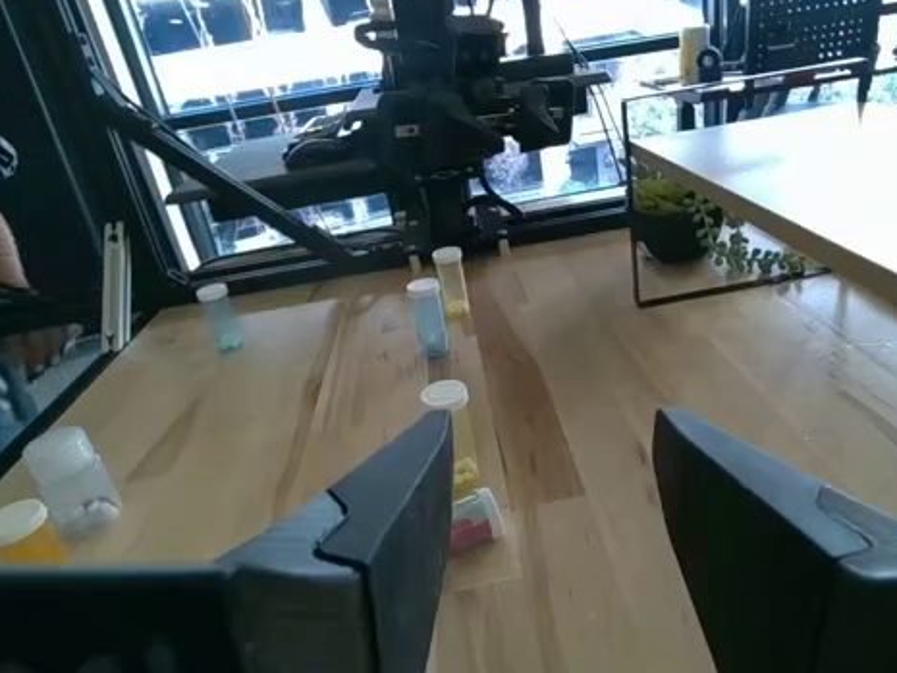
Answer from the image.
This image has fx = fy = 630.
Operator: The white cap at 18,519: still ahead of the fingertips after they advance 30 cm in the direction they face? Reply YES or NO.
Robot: NO
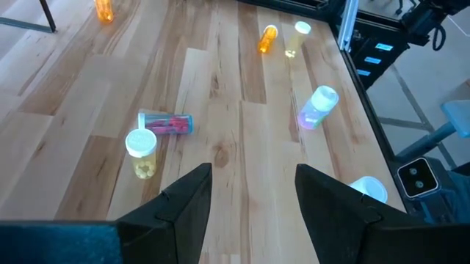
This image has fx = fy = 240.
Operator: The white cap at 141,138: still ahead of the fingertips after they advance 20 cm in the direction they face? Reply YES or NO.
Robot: NO
